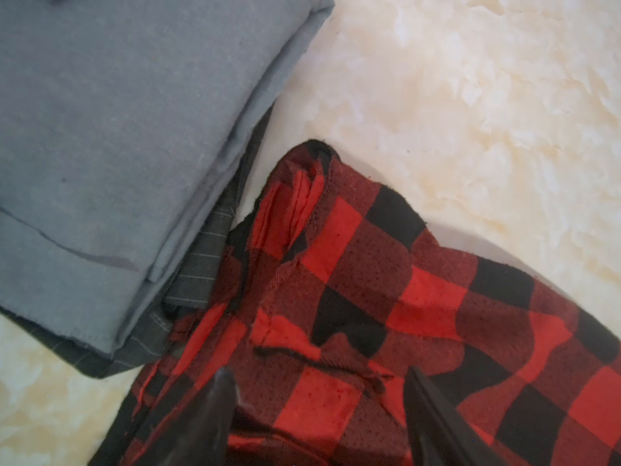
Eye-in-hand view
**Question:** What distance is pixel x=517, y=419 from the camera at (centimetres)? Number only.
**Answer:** 15.7

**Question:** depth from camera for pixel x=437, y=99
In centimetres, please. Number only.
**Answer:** 18.4

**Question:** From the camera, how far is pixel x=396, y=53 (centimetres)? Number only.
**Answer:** 18.4

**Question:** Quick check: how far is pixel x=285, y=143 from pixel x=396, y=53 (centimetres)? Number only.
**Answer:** 10.3

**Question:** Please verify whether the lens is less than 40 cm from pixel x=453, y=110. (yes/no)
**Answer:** yes

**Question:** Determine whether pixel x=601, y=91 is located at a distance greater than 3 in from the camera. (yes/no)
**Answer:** yes

